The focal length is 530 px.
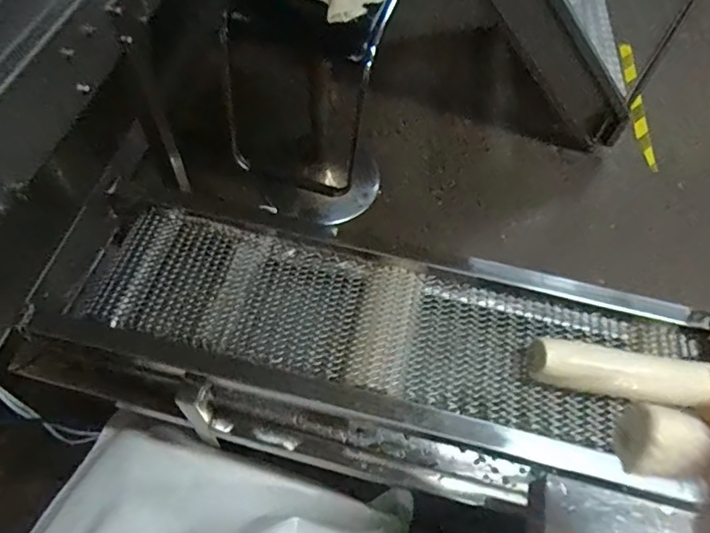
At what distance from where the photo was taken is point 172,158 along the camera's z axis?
4.176 feet

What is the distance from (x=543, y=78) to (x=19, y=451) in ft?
5.887

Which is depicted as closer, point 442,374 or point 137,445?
point 442,374

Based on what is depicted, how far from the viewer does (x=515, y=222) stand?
1.981 m

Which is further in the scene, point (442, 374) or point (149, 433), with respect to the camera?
point (149, 433)

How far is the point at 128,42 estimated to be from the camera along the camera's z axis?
3.011ft

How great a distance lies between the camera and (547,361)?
51.4 centimetres

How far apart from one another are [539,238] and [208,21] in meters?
1.446

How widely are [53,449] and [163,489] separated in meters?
0.647

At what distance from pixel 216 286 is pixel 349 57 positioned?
2.435 ft

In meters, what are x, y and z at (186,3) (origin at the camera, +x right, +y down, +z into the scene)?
(-0.297, -0.462, 0.906)

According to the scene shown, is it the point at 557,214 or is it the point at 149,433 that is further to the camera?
the point at 557,214

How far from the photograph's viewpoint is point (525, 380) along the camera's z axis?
555 mm

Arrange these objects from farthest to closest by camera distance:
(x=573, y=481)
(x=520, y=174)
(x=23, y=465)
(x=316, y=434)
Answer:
1. (x=520, y=174)
2. (x=23, y=465)
3. (x=316, y=434)
4. (x=573, y=481)

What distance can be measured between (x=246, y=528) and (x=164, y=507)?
0.095m

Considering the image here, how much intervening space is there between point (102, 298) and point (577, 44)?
5.305 feet

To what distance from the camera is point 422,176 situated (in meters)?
1.861

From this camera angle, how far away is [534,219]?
6.504ft

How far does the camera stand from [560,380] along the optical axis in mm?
527

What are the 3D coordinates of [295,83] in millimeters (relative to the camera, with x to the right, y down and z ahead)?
(-142, -437, 1243)

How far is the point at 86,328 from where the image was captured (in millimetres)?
562

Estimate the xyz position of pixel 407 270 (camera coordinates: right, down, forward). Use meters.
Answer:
(0.061, 0.004, 0.618)

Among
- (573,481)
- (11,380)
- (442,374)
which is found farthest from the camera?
(11,380)
